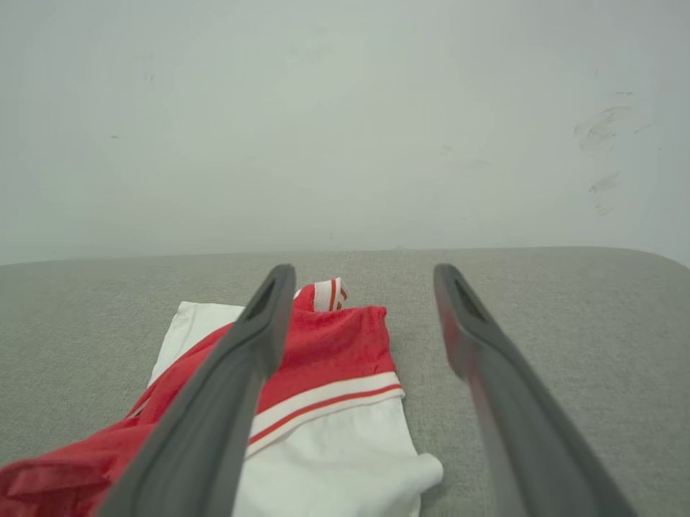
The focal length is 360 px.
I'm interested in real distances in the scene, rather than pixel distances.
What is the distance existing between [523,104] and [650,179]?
255 millimetres

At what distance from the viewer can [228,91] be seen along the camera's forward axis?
58.6cm

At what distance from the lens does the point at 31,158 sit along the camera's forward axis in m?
0.699

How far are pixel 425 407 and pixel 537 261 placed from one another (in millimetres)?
262

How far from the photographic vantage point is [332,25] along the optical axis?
52.0 centimetres

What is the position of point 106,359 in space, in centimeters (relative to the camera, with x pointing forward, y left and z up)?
(31.2, 20.8, -8.8)

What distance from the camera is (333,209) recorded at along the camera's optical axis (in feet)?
2.139

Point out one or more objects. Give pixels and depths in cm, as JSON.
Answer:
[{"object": "garment", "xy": [333, 358], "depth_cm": 24.2}]

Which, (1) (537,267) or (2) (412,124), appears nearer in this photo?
(1) (537,267)

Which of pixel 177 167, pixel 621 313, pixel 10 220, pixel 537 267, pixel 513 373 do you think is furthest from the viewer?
pixel 10 220

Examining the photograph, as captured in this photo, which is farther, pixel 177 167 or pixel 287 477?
pixel 177 167

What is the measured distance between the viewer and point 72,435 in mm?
245

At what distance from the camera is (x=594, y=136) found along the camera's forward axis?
529 millimetres

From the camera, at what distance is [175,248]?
2.430ft

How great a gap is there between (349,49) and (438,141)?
199 mm

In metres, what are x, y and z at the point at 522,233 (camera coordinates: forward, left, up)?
(0.617, -0.322, 0.047)

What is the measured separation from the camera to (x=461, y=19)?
1.612 feet

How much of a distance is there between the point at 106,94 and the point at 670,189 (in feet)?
3.233
